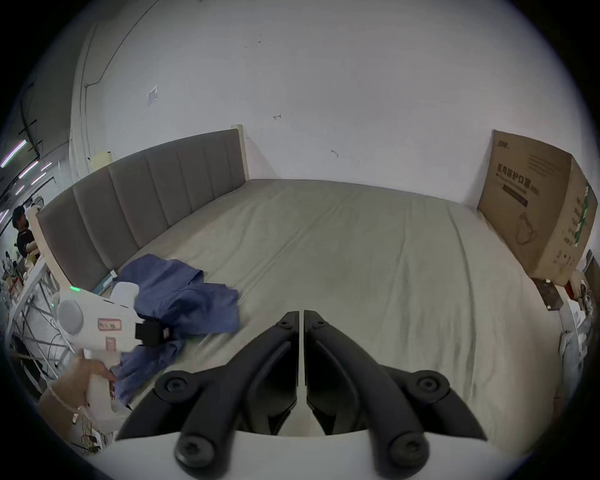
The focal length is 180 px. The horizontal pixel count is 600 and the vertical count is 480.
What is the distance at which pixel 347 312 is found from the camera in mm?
301

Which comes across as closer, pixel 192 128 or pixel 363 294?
pixel 363 294

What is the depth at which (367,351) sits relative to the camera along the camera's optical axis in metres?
0.23

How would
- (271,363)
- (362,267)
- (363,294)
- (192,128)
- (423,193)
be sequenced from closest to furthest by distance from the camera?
(271,363)
(363,294)
(362,267)
(423,193)
(192,128)

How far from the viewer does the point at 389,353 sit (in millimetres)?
226

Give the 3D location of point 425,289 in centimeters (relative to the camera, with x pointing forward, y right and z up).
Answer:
(31.8, 27.7, -10.8)

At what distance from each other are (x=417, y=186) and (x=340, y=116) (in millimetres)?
557

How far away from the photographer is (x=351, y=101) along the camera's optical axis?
69.5cm

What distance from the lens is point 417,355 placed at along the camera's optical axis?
21.0 cm

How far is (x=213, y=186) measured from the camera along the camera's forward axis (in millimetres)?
844

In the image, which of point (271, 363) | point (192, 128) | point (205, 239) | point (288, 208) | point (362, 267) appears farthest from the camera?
point (192, 128)

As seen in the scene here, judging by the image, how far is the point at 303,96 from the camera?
0.75 metres

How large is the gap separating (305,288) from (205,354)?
232 millimetres

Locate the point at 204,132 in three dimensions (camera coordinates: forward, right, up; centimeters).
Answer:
(104.9, -71.5, 80.6)

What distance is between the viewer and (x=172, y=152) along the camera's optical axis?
56.9 centimetres

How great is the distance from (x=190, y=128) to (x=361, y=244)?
1.50 m

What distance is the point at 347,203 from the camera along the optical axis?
2.292ft

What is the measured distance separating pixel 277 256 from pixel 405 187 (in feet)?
2.70

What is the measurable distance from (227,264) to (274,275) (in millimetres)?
133

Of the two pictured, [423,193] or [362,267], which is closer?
[362,267]

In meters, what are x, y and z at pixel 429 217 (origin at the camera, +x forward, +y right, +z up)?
(0.587, 0.520, 0.093)

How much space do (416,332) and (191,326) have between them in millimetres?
419

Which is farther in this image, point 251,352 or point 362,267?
point 362,267
